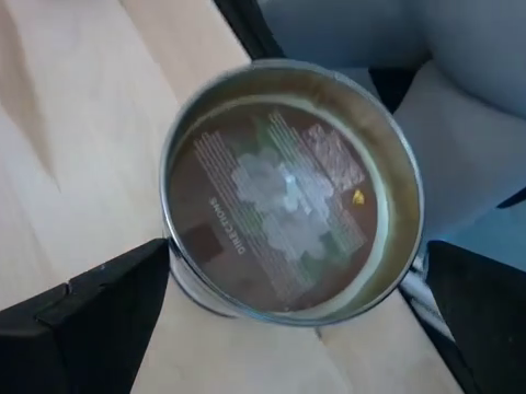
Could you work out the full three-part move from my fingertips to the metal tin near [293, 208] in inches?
Left by 0.1 inches, up by 0.6 inches, forward by 0.2 inches.

